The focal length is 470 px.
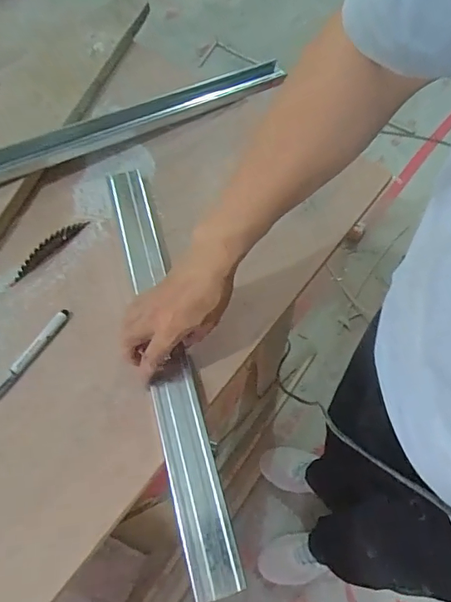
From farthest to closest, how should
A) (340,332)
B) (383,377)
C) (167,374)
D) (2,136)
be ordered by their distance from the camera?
(340,332) > (2,136) > (167,374) > (383,377)

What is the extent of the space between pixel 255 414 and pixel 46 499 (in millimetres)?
828

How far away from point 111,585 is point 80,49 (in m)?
1.07

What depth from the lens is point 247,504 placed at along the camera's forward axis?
3.795ft

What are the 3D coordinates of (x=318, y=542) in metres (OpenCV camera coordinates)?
(0.206, 0.534, 1.018)

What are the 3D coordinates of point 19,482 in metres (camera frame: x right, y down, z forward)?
(-0.209, 0.185, 0.475)

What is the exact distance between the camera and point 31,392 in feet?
1.72

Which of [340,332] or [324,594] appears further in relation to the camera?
[340,332]

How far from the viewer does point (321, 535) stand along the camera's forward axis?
3.369ft

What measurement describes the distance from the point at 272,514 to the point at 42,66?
1053 mm

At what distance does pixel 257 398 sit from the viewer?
50.02 inches

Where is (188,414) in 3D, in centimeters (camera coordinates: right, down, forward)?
(-4.1, 12.7, 52.2)

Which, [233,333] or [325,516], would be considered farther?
[325,516]

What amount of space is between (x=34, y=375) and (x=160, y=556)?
0.74m

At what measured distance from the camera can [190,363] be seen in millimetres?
543

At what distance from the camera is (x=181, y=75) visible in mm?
910

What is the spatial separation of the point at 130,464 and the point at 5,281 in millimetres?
280

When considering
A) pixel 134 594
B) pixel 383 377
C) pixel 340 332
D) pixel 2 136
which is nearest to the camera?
pixel 383 377

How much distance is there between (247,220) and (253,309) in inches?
6.58

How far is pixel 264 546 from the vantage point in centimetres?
111.2

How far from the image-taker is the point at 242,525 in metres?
1.14

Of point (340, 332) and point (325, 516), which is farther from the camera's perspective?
point (340, 332)

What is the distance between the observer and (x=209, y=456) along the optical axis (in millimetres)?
506
